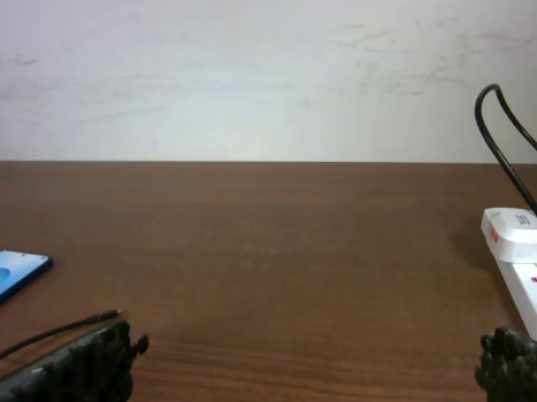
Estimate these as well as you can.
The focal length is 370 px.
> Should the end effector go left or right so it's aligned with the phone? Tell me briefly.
Left for the phone.
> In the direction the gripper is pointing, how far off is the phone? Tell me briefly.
247 mm along the approach axis.
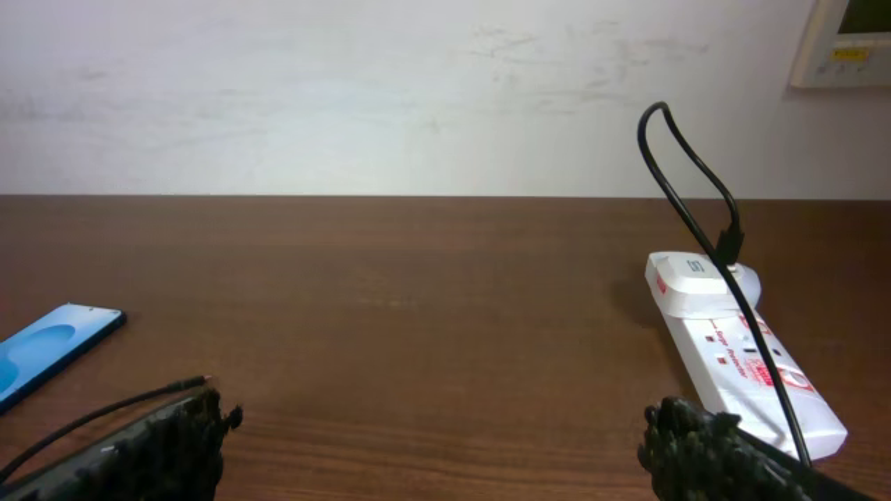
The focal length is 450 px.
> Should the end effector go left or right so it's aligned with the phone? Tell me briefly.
Left for the phone.
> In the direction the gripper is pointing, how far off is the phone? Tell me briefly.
224 mm along the approach axis.
